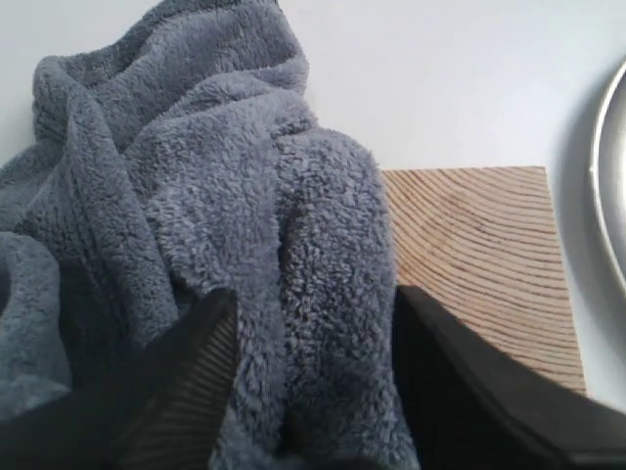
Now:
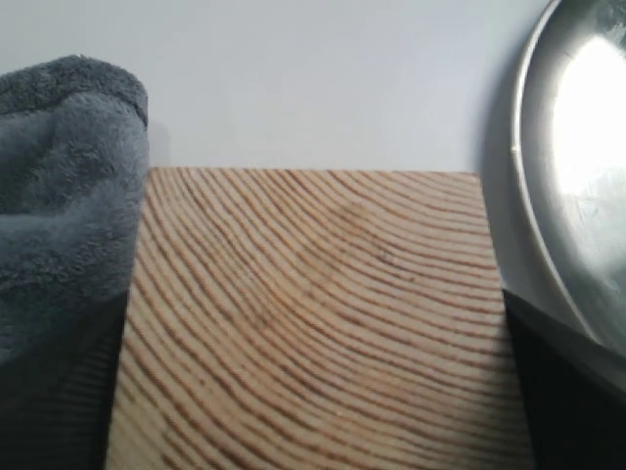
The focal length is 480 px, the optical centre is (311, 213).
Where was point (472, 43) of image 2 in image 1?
[560, 80]
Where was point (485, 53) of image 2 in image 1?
[571, 89]
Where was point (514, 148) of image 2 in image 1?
[591, 169]
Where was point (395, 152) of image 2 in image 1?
[489, 166]
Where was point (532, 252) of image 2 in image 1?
[601, 256]
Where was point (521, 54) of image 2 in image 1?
[603, 92]
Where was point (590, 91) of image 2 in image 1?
out of view
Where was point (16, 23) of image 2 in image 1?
hidden
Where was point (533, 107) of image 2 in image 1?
[610, 138]
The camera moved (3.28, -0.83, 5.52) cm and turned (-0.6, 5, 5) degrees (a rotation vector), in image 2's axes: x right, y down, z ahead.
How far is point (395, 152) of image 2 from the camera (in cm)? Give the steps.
Same point in image 1: (489, 166)
Lens distortion: small
With the camera's turn undone = (489, 166) rotated by (0.6, -5, -5) degrees = (438, 149)
Shift in x = 438 - 395 = 43 px
Pixels from centre = 438 - 311 = 127 px
Depth = (focal length * move right - pixels from centre * move ahead) / shift = (480 * 3.28 - 127 * 5.52) / 43 = (1574.4 - 701.04) / 43 = 873.36 / 43 = 20.3 cm
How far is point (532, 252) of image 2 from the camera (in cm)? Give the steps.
Same point in image 1: (601, 256)
Lens distortion: small
With the camera's turn undone = (601, 256) rotated by (0.6, -5, -5) degrees = (549, 227)
Shift in y = 227 - 252 = -25 px
Pixels from centre = 227 - 213 = 14 px
Depth = (focal length * move down - pixels from centre * move ahead) / shift = (480 * (-0.83) - 14 * 5.52) / (-25) = (-398.4 - 77.28) / (-25) = -475.68 / (-25) = 19.0 cm
